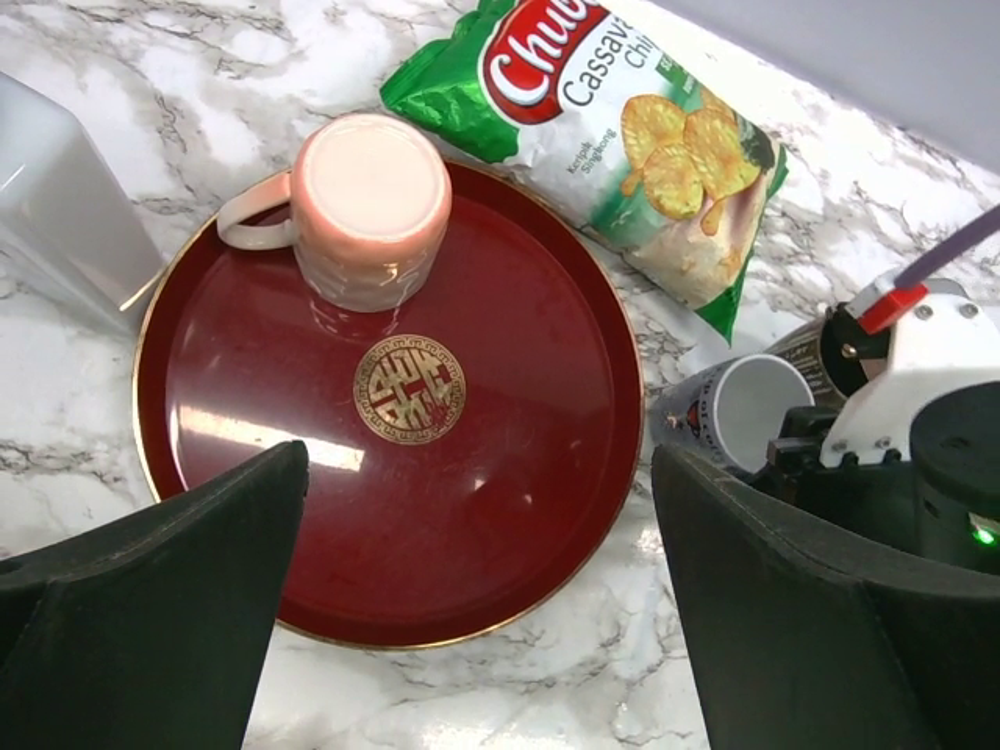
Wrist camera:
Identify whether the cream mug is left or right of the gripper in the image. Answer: The side of the gripper that the cream mug is on is the left.
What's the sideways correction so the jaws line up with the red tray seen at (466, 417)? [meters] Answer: The left/right displacement of the red tray relative to the tool tip is 0.018 m to the left.
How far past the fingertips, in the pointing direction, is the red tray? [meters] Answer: To be level with the red tray, the gripper must still advance 0.154 m.
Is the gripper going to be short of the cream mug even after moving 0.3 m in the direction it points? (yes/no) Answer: No
